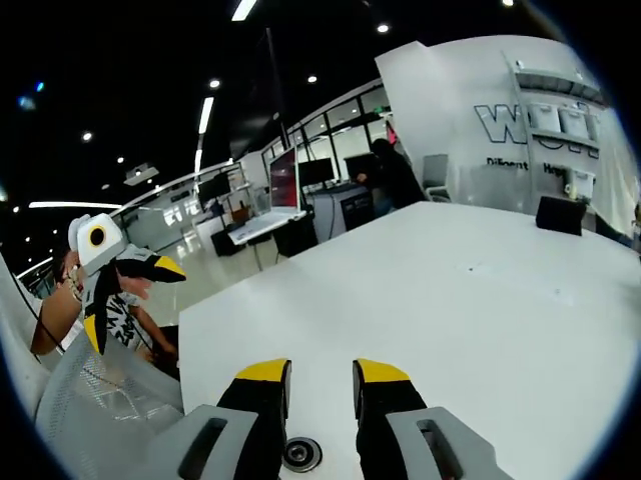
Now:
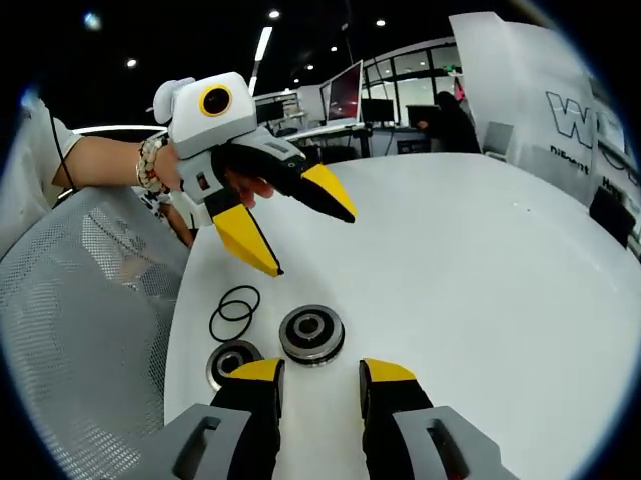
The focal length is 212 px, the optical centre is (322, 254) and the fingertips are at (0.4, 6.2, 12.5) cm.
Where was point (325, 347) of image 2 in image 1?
[310, 464]
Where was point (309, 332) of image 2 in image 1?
[298, 458]
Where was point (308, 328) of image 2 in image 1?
[297, 456]
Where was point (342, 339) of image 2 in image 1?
[320, 455]
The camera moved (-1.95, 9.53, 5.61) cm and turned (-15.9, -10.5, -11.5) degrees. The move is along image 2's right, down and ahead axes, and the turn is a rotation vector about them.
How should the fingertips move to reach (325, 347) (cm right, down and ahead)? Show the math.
In image 1: (310, 464)
Lens distortion: too large to triangulate
Estimated depth ≈ 12.0 cm
Right of the camera ≈ 0.2 cm
Down from the camera ≈ 5.7 cm
Offset = (right, down, depth) - fingertips = (0.2, 5.7, 12.0) - (0.4, 6.2, 12.5) = (-0.2, -0.5, -0.5) cm
Between the fingers? yes
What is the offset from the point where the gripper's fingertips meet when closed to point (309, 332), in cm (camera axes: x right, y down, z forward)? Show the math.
In image 1: (298, 458)
Lens distortion: too large to triangulate
Estimated depth ≈ 13.1 cm
Right of the camera ≈ -0.8 cm
Down from the camera ≈ 5.1 cm
Offset = (right, down, depth) - fingertips = (-0.8, 5.1, 13.1) - (0.4, 6.2, 12.5) = (-1.2, -1.1, 0.6) cm
Between the fingers? maybe
